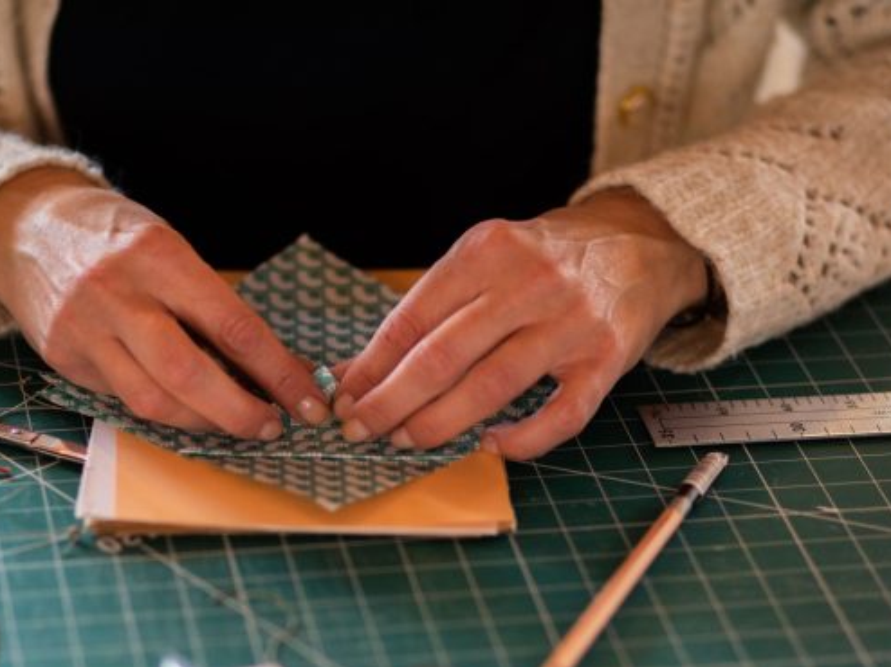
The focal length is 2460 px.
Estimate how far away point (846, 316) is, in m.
1.14
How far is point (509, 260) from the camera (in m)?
1.01
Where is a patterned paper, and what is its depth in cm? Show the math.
Position in the image: (321, 338)
Opposite edges: (47, 399), (527, 402)
Apparent span = √((527 − 47)² + (402 − 399)²) = 480 px
Actual span ≈ 20.2 cm
Depth = focal length × actual span ÷ apparent span = 2460 × 20.2 ÷ 480 = 103.5 cm
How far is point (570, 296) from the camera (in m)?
1.01
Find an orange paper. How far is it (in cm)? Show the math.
Position in the image: (264, 507)
Opposite edges: (80, 489), (513, 514)
Apparent span = √((513 − 80)² + (514 − 489)²) = 434 px
Actual span ≈ 17.2 cm
Depth = focal length × actual span ÷ apparent span = 2460 × 17.2 ÷ 434 = 97.5 cm
